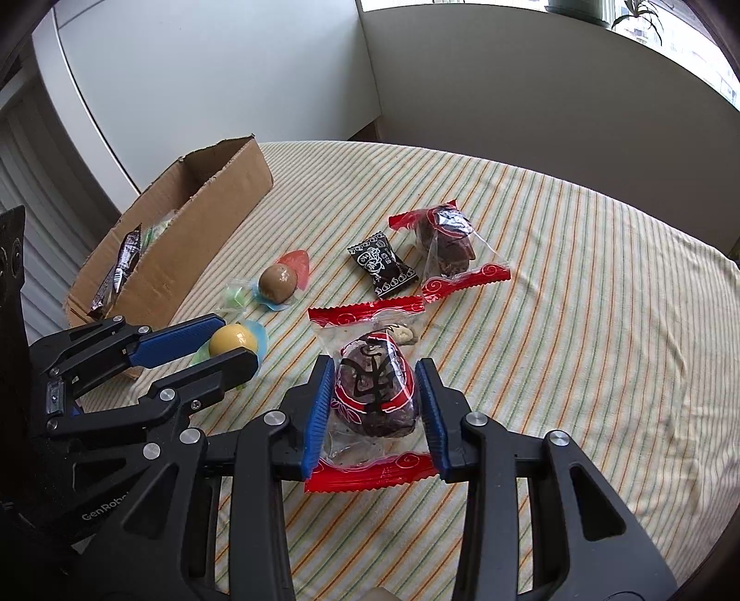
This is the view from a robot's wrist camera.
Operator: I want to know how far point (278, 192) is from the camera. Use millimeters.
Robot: Looks like 283mm.
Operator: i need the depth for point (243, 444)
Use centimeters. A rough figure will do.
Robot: Approximately 6cm.
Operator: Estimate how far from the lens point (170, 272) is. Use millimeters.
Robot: The depth is 192mm.
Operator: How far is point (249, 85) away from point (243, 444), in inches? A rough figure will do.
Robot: Just about 20in.
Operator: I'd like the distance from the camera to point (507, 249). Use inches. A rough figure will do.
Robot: Approximately 7in.
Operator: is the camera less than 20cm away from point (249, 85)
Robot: no
